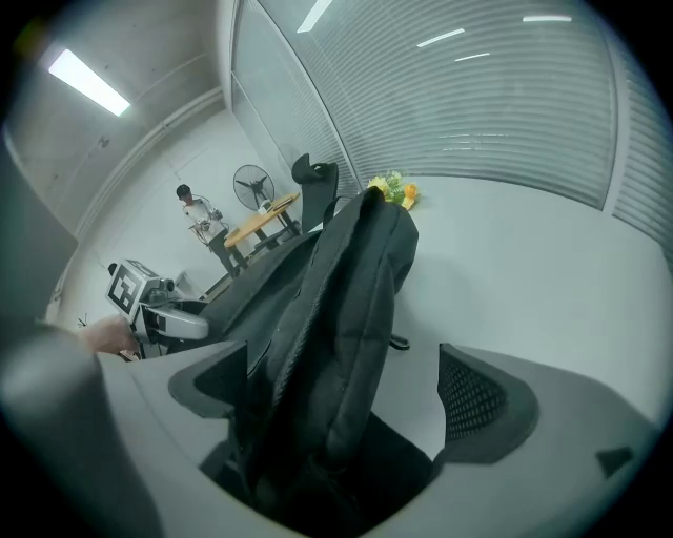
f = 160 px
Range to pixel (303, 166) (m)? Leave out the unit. 0.841
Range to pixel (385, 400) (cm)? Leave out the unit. 14.3
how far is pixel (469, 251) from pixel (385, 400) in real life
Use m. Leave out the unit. 0.262
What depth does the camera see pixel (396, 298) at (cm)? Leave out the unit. 23.4
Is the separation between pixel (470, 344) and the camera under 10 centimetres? no
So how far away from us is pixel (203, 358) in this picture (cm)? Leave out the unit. 6.1
